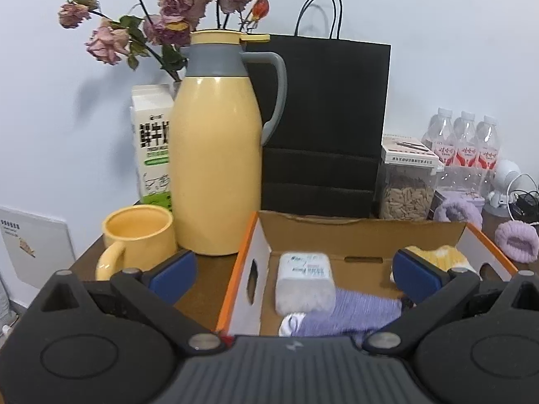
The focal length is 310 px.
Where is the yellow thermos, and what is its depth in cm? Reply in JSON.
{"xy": [215, 164], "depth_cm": 38.7}
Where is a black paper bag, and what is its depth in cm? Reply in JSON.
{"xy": [322, 123], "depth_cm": 52.4}
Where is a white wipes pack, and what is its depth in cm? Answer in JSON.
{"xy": [304, 282], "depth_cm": 31.8}
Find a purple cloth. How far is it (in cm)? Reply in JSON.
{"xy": [354, 313], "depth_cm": 32.1}
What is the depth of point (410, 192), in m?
0.537
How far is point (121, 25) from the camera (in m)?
0.382
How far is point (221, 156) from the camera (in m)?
0.387
